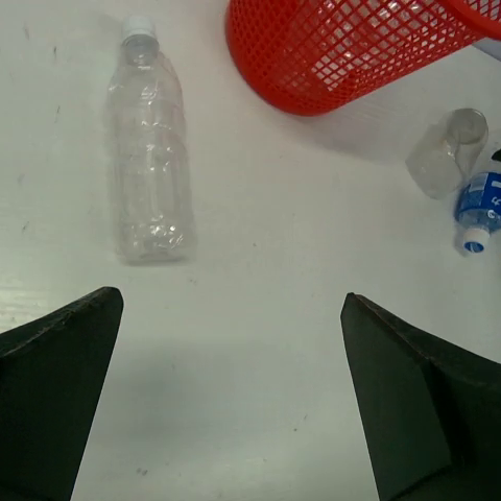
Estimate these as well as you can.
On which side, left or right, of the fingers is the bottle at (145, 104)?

Left

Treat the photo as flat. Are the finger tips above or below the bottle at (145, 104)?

Below

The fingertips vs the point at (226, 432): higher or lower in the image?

Higher

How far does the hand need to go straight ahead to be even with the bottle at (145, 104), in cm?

25.7cm

